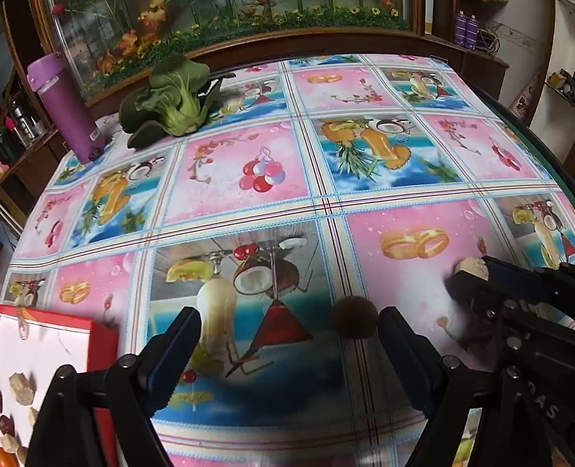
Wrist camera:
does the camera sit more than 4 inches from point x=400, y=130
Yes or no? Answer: yes
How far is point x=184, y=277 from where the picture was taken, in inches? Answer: 6.1 inches
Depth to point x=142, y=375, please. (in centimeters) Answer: 6.2 centimeters
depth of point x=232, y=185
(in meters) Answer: 0.202 meters
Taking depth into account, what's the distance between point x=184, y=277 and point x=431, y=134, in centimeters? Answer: 27.2 centimeters
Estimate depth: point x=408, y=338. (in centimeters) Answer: 8.0 centimeters
